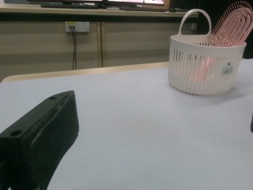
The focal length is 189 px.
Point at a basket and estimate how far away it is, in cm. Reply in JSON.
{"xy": [204, 64], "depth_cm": 34.1}
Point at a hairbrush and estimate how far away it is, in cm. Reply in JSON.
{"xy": [234, 23], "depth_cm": 39.9}
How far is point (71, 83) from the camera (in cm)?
38.6
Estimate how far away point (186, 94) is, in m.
0.375
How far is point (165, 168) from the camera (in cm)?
21.0
